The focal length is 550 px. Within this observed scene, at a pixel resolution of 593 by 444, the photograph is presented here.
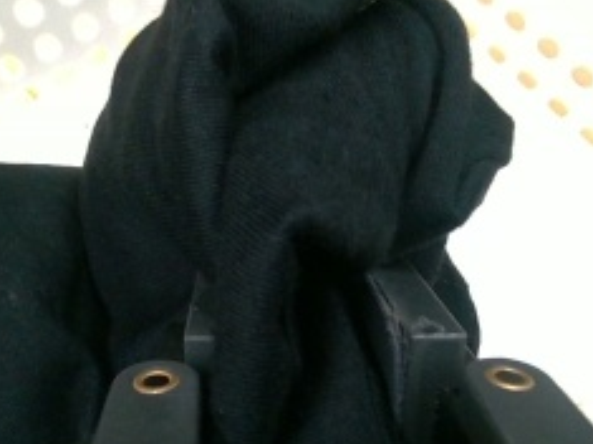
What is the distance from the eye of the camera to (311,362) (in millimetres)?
77

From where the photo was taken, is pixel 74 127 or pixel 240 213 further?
pixel 74 127

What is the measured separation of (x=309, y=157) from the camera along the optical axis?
7.5 cm

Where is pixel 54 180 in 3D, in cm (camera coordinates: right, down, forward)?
(-7.3, -1.3, 16.1)

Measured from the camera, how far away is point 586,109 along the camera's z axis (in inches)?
7.79

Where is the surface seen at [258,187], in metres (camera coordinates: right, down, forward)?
(-0.005, -0.005, 0.075)

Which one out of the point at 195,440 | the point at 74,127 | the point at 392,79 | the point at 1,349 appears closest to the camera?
the point at 195,440

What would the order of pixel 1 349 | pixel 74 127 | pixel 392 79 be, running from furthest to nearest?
1. pixel 74 127
2. pixel 1 349
3. pixel 392 79

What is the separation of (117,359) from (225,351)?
71 millimetres

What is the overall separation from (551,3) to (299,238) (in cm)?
16.3

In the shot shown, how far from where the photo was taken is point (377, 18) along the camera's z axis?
0.086 meters

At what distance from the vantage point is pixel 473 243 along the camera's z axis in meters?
0.198

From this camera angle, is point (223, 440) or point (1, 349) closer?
point (223, 440)

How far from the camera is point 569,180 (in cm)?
20.8

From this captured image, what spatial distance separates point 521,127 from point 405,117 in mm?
150

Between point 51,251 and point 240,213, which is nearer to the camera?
point 240,213

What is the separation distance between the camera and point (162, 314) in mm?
117

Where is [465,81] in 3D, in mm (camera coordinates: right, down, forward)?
(26, -21, 87)

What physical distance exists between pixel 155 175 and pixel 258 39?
0.100 ft

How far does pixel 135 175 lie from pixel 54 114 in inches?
5.55

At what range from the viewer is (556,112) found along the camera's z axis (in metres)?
0.206

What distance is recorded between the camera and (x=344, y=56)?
0.082m

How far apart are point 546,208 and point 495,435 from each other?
161 mm
